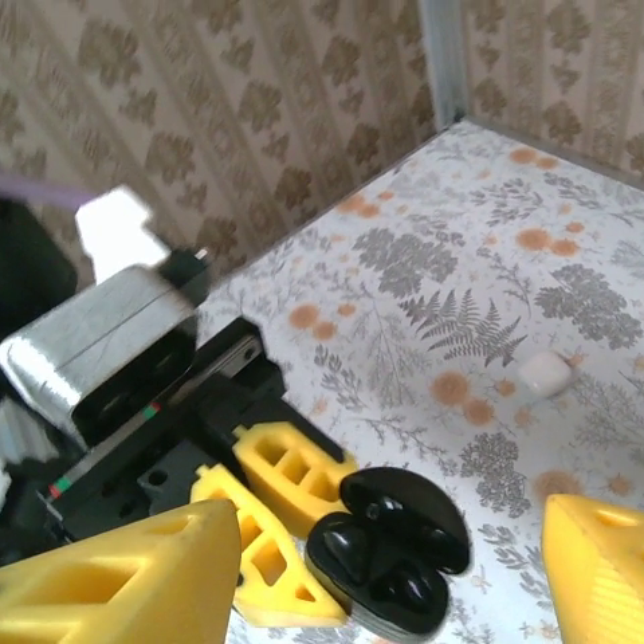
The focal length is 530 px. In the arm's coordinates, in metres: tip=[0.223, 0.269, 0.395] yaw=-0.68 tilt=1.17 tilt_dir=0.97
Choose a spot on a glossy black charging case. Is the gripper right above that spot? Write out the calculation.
Glossy black charging case: at (379, 557)
Where the gripper would land: (442, 618)
Gap right in the picture ≈ -0.017 m
Gap up in the picture ≈ 0.017 m
Picture right, in the arm's axes = (cos(yaw), sin(yaw)) = (cos(-0.68), sin(-0.68)) = (0.778, -0.629)
Picture up, in the arm's axes = (-sin(yaw), cos(yaw)) = (0.629, 0.778)
Move = gap right * picture right + gap up * picture up = -0.017 * (0.778, -0.629) + 0.017 * (0.629, 0.778) = (-0.003, 0.024) m
Target = tip + move = (0.223, 0.269) + (-0.003, 0.024) = (0.220, 0.293) m
Length of the move = sqrt((-0.003)^2 + 0.024^2) = 0.024 m
Lined up (within 0.02 m)? 0.024 >= 0.02, so no
